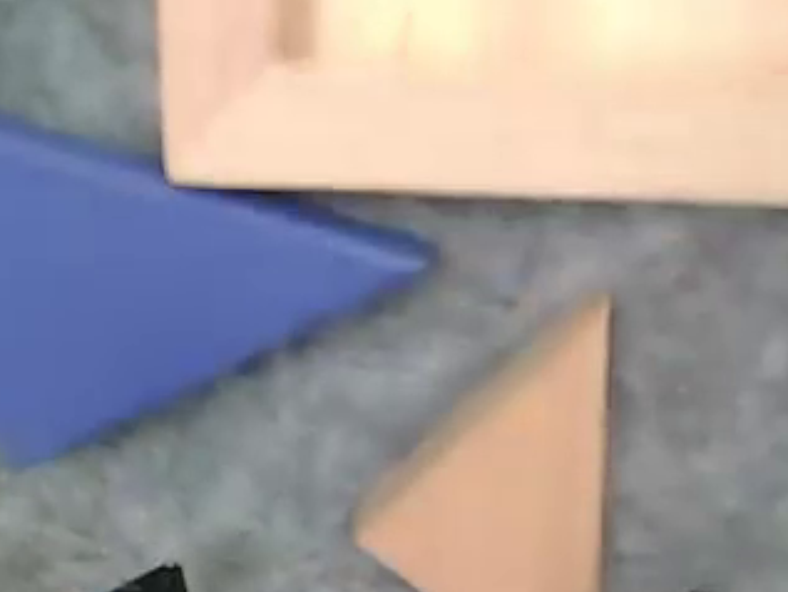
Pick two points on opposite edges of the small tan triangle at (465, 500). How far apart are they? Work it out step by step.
Physical span ≈ 2.6 cm
Edges: (367, 496), (606, 507)
Span in pixels = √((606 − 367)² + (507 − 496)²) = 239 px
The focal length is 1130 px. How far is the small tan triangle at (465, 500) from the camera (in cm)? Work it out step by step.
Distance from the camera = focal length × physical span ÷ span in pixels = 1130 × 2.6 ÷ 239 = 12.3 cm
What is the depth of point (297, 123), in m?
0.103
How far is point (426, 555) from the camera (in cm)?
12.5
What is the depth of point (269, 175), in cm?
10.5
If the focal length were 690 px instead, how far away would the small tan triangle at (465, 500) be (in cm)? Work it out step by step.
Distance from the camera = focal length × physical span ÷ span in pixels = 690 × 2.6 ÷ 239 = 7.5 cm
